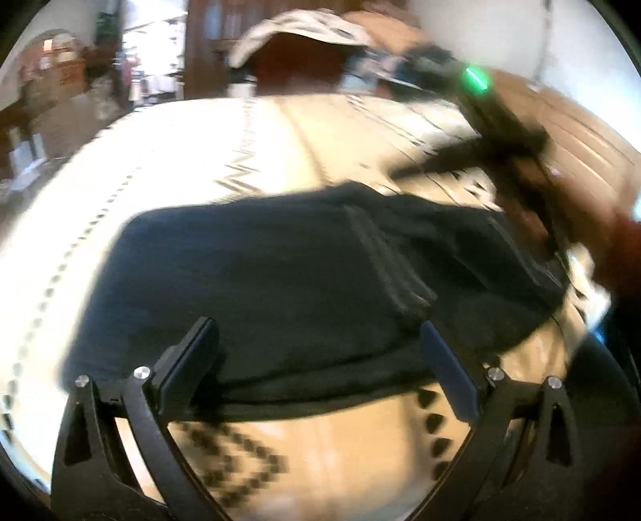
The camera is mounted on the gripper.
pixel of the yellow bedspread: (192,160)
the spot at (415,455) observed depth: 4.1 inches
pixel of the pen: not in view
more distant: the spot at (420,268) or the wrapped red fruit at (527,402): wrapped red fruit not visible
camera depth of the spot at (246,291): 6.8 inches
